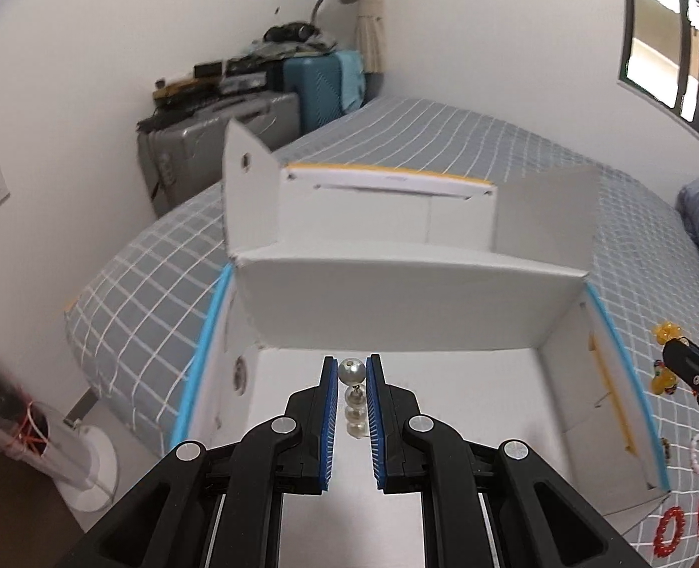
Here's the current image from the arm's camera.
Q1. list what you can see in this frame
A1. A black two-jaw gripper holding a string of pearl-like beads, a white box, a bed with a checked cover, suitcases with items piled on top, a window, and some yellow and red beaded items at the right.

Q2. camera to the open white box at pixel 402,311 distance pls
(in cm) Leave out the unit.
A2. 26.8

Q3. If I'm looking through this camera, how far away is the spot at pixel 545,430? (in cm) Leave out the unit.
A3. 24.1

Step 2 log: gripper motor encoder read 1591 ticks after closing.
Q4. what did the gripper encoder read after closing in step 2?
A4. It read 1591 ticks.

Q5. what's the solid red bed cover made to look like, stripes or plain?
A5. The bed cover isn't solid red, it's grey with a grid of white lines.

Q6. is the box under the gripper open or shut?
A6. It's open, with its lid flipped back.

